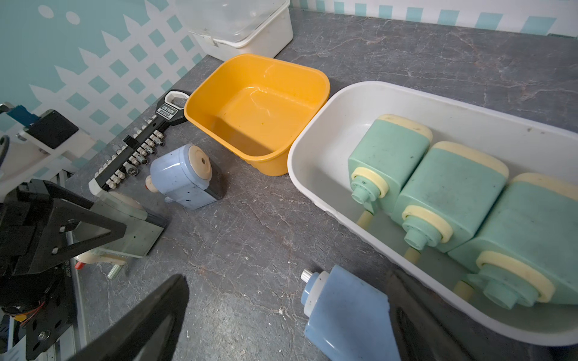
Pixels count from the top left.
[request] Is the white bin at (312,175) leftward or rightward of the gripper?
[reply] right
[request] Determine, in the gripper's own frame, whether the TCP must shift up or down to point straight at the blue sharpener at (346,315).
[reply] down
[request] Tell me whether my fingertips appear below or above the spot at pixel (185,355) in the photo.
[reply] above
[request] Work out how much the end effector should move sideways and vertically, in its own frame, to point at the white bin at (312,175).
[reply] right by 3.8 cm, then down by 4.2 cm
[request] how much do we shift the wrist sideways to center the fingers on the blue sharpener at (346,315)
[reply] right by 4.3 cm
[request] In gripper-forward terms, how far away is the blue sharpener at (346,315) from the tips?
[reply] 2.3 cm
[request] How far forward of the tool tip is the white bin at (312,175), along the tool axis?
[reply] 19.8 cm
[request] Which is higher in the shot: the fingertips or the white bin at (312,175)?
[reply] the white bin at (312,175)
